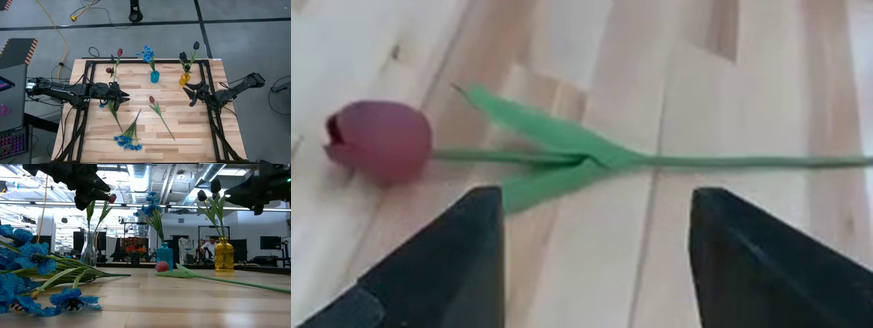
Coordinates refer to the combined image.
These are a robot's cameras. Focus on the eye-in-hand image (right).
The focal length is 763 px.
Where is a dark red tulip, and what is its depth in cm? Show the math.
Position in the image: (381, 141)
Opposite edges: (329, 144), (432, 144)
Size in the image = 432 − 329 = 103 px
Physical size ≈ 4.4 cm
Distance from the camera = focal length × physical size ÷ size in the image = 763 × 4.4 ÷ 103 = 32.6 cm
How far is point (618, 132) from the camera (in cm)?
40.9
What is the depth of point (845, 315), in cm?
6.8
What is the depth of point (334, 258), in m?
0.306
